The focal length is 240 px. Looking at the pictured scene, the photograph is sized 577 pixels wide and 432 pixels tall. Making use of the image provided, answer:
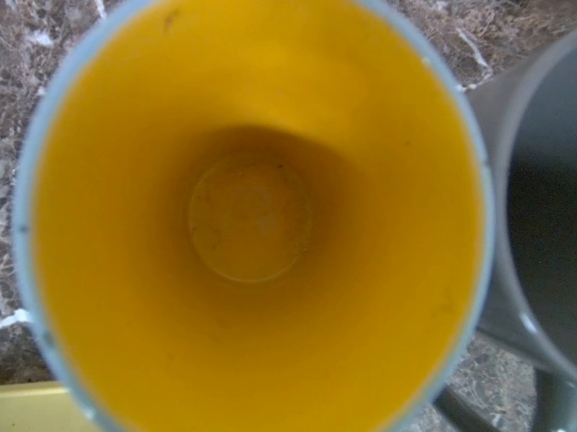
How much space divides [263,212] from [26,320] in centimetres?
15.4

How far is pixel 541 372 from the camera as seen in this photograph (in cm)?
7.1

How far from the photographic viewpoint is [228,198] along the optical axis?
13.2 centimetres

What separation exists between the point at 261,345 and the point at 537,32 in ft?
0.92

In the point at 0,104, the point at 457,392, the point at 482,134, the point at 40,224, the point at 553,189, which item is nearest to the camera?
the point at 40,224

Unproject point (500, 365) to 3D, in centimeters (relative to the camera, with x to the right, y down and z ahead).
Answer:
(14.6, 9.8, 18.5)

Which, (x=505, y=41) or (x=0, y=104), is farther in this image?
(x=505, y=41)

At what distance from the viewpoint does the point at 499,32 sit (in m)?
0.19

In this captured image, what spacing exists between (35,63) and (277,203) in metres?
0.17

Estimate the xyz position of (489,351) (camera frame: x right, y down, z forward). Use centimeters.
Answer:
(13.9, 8.9, 18.4)

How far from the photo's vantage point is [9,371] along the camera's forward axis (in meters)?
0.13

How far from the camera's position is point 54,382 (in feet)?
0.41

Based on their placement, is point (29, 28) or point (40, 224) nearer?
point (40, 224)

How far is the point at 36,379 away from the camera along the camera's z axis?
0.13 meters

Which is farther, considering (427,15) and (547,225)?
(427,15)

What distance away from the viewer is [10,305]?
0.13m

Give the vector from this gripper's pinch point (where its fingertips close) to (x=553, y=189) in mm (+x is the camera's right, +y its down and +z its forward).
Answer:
(115, -60, 12)

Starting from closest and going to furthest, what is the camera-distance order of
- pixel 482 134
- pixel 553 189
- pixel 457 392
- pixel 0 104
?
pixel 482 134 < pixel 553 189 < pixel 0 104 < pixel 457 392

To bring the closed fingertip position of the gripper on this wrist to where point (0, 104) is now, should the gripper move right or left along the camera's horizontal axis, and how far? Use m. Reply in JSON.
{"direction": "left", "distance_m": 0.165}

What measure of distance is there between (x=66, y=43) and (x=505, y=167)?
22.0cm

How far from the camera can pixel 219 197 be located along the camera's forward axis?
0.13m

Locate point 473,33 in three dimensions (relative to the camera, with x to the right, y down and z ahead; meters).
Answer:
(0.132, -0.124, 0.187)

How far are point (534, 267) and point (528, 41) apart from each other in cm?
18.1

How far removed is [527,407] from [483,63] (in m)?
0.23

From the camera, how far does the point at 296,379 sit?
0.06 meters

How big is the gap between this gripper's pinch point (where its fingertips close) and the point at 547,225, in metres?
0.12

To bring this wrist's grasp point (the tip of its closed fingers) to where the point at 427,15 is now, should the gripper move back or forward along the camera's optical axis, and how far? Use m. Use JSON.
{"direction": "forward", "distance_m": 0.087}
